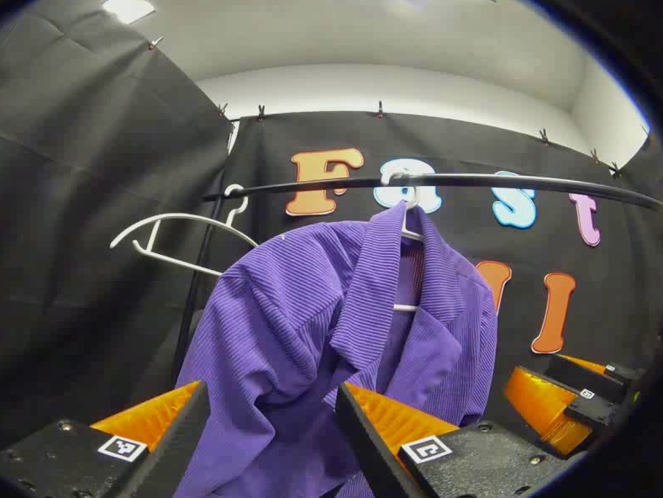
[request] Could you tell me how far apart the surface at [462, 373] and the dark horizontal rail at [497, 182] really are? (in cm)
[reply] 25.0 cm
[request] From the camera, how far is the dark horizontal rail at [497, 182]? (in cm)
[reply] 27.7 cm
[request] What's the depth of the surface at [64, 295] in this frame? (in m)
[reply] 0.378 m
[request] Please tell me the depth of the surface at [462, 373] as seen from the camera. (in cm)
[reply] 24.4 cm
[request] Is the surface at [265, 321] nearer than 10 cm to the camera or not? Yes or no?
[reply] no
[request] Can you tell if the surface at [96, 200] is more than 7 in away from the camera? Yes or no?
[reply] yes
